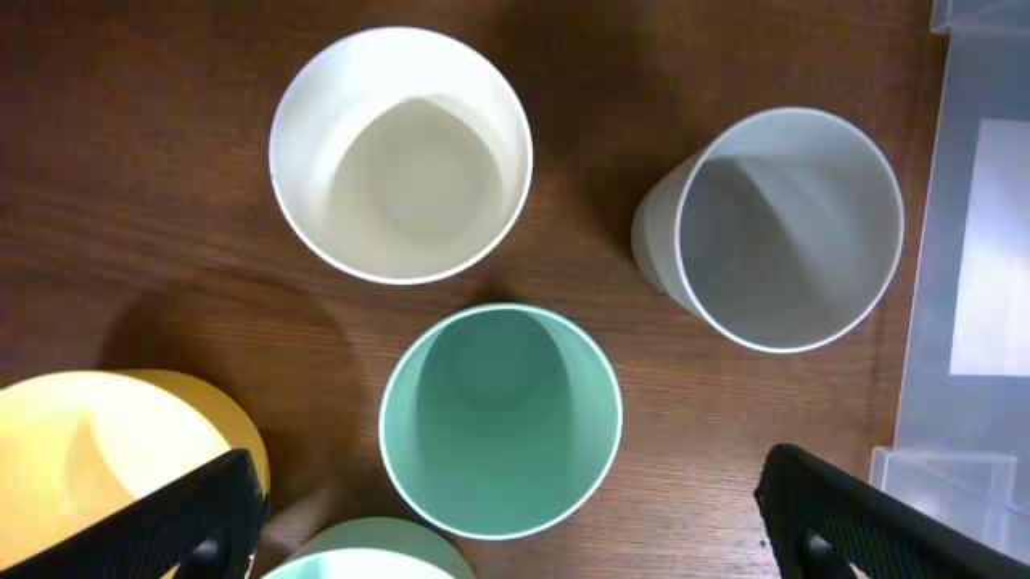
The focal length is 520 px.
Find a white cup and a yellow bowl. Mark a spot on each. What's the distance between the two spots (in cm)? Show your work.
White cup: at (770, 219), depth ≈ 22.9 cm
Yellow bowl: at (108, 433), depth ≈ 23.9 cm
Difference across the image ≈ 31.5 cm
Depth difference = 23.9 - 22.9 = 1.0 cm
Distance = √(difference across the image² + depth difference²) = √(31.5² + 1.0²) = 31.5 cm
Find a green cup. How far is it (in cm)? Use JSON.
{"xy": [502, 401], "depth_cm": 24.8}
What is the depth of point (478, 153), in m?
0.23
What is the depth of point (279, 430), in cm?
24.6
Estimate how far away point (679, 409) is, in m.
0.26
